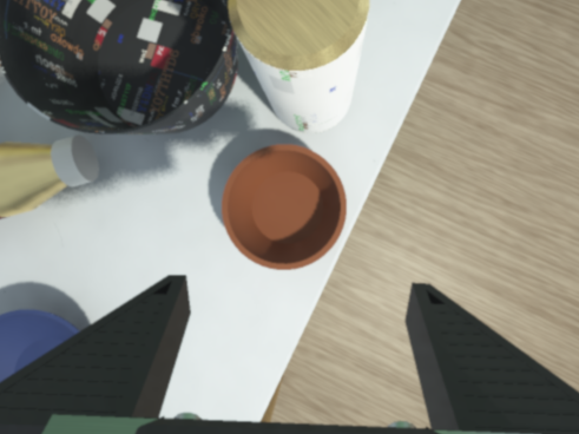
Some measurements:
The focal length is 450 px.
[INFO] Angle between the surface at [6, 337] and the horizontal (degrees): 44
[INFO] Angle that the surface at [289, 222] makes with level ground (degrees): 0
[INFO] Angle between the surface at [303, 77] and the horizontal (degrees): 90
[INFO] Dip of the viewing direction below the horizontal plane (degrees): 85
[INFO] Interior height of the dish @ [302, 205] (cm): 2.6
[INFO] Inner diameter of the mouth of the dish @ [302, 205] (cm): 6.7
